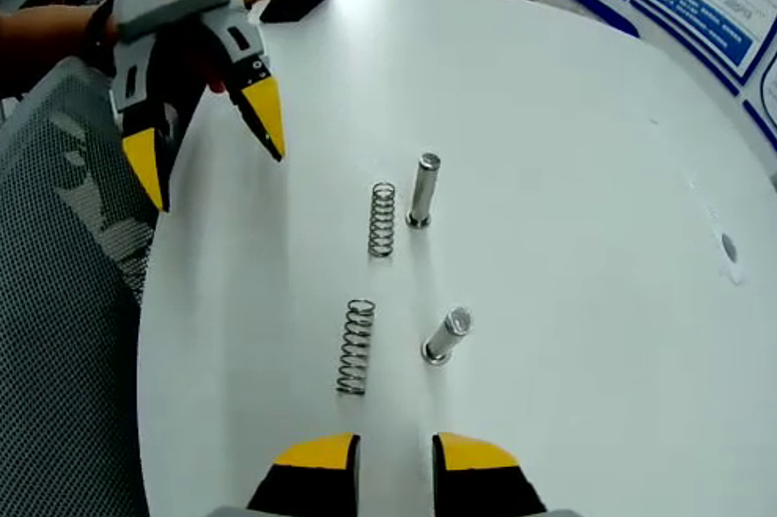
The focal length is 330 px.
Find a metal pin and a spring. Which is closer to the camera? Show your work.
Metal pin: at (417, 217), depth ≈ 21.5 cm
Spring: at (351, 382), depth ≈ 17.7 cm
Compare the depths: 17.7 < 21.5
Closer: spring
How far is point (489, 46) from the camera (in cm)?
36.2
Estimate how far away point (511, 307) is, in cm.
20.3
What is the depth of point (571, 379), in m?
0.184
